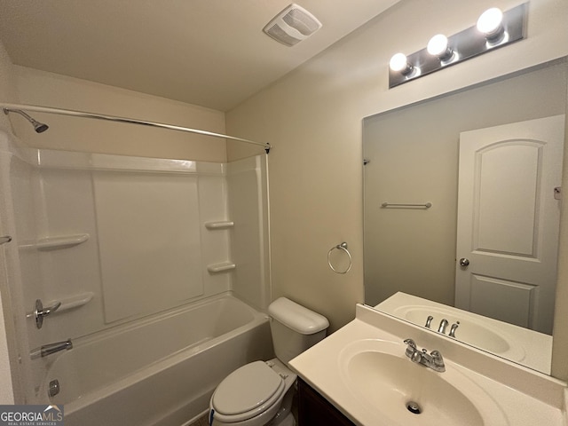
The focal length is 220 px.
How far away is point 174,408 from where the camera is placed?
135 centimetres

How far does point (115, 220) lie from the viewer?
1.71 metres

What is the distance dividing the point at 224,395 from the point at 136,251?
130cm

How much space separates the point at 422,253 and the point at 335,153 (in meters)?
0.70

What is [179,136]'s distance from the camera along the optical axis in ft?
6.70

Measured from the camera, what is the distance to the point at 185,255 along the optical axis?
2.07m

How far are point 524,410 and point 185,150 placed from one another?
2.51m

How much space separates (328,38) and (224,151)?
4.83 feet

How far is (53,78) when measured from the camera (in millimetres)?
1474

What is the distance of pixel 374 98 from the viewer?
43.0 inches

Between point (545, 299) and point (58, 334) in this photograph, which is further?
point (58, 334)

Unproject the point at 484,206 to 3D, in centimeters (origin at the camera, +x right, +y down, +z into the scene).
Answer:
(77, -3, 84)

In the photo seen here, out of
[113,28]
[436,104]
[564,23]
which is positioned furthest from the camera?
[113,28]

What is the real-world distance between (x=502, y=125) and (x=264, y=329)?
1.86 metres

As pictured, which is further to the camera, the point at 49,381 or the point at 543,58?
the point at 49,381

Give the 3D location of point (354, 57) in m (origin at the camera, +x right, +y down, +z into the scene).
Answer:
(0.38, -0.83, 1.16)

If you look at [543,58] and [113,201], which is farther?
[113,201]

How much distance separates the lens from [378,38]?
1.06 meters

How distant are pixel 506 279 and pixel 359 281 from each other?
59cm

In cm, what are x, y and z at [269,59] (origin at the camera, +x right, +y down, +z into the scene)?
(-9, -97, 137)

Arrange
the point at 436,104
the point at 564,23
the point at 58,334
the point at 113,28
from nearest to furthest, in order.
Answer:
the point at 564,23, the point at 436,104, the point at 113,28, the point at 58,334

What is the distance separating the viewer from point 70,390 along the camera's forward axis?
142cm

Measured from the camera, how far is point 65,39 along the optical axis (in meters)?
1.16
